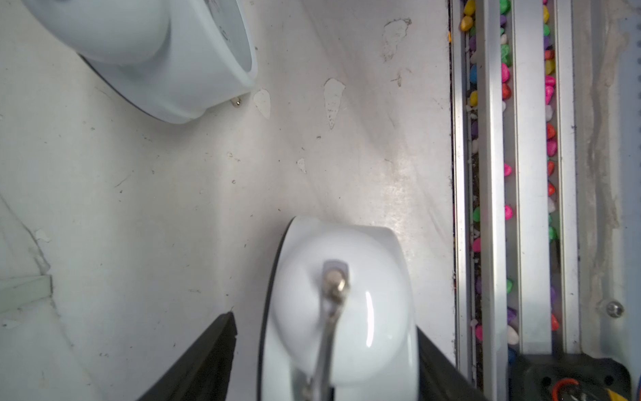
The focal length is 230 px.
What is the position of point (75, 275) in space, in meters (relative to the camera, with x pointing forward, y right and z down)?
(0.146, -0.160, 0.046)

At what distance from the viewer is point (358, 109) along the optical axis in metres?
0.154

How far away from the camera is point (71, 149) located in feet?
0.479

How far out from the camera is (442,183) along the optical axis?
156 mm

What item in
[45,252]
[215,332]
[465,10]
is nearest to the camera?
[215,332]

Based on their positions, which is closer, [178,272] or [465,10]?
[178,272]

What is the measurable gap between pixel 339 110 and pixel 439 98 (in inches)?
2.72

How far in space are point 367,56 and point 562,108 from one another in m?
0.141

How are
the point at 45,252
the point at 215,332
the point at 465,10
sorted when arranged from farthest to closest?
the point at 465,10
the point at 45,252
the point at 215,332

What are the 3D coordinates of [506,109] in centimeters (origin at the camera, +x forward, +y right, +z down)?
(16.5, 13.3, -6.1)

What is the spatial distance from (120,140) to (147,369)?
0.462 feet

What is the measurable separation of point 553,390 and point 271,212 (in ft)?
0.702

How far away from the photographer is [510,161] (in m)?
0.163

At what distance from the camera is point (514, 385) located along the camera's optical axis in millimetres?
154

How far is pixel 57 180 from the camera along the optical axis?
0.146m

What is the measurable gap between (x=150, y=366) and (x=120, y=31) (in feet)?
0.581

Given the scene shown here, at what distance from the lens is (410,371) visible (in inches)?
2.48

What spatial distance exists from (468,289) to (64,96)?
31.0 cm

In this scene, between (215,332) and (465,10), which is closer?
(215,332)

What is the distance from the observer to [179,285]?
149mm

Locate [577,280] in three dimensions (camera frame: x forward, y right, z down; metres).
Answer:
(0.161, 0.176, 0.051)

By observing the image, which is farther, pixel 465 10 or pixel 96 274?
pixel 465 10

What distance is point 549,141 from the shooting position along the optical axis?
0.166 m
